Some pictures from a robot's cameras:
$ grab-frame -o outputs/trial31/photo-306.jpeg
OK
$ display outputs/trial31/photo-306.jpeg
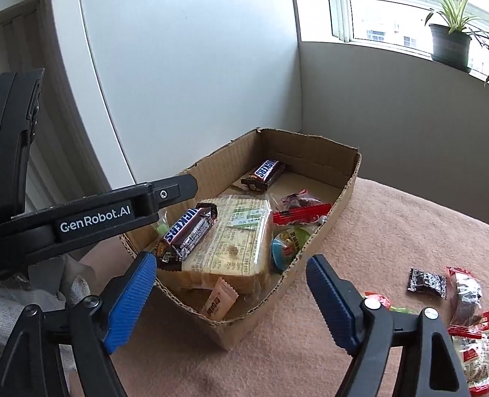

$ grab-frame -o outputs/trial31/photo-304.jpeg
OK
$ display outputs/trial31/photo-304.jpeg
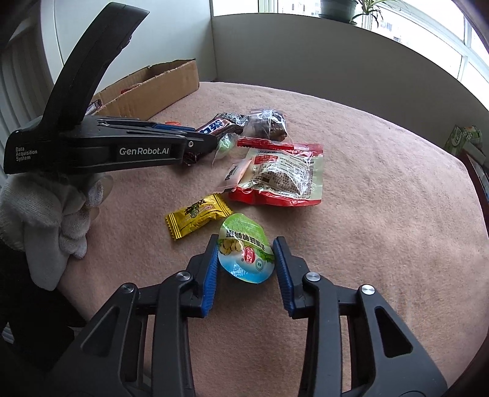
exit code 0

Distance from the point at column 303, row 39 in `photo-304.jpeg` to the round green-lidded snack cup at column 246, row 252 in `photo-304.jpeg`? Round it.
about 0.73 meters
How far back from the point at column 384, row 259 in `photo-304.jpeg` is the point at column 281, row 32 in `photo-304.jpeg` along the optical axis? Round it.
about 0.39 meters
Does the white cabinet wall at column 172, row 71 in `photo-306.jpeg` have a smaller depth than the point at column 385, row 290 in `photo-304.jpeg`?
no
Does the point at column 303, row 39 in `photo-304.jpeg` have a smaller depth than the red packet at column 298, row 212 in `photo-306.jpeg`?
no
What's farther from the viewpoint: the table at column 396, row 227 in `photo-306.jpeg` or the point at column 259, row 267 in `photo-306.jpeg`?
the table at column 396, row 227 in `photo-306.jpeg`
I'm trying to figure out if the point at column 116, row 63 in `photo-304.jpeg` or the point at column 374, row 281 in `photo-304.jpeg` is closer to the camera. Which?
the point at column 374, row 281 in `photo-304.jpeg`
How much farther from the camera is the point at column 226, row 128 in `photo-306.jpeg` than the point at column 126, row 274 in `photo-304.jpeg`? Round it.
0.33 meters
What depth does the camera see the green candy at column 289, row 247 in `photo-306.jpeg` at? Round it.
about 0.20 meters
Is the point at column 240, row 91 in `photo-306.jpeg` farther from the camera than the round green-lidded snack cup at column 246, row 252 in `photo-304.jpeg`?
yes
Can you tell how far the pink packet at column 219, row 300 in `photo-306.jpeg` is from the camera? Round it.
about 0.17 meters
